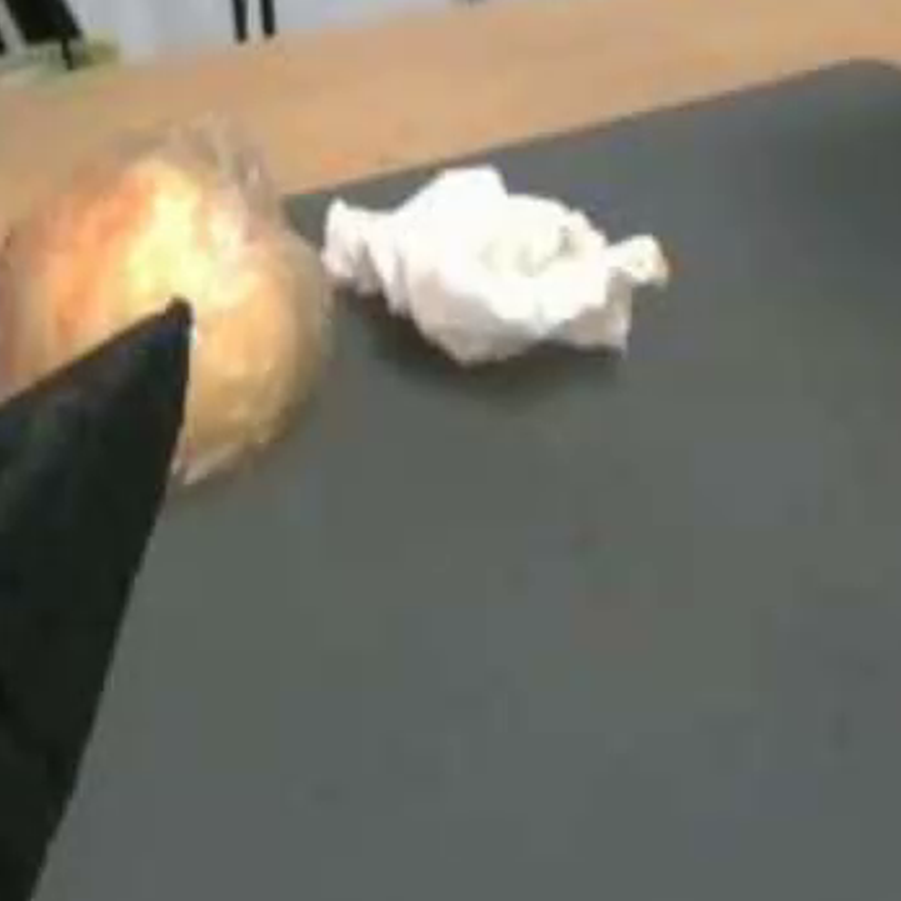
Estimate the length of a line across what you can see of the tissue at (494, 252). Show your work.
Actual span: about 5.5 cm
Opposite edges: (450, 355), (520, 194)
Span in the image = sqrt((520 - 450)^2 + (355 - 194)^2) = 176 px
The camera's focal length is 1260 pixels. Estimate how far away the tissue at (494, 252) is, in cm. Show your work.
Distance from the camera = focal length * actual span / span in the image = 1260 * 5.5 / 176 = 39.4 cm
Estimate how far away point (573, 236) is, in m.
0.38
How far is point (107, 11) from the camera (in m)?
2.83
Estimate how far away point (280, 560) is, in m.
0.30
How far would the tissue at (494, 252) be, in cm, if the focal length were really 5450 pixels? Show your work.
Distance from the camera = focal length * actual span / span in the image = 5450 * 5.5 / 176 = 170.3 cm
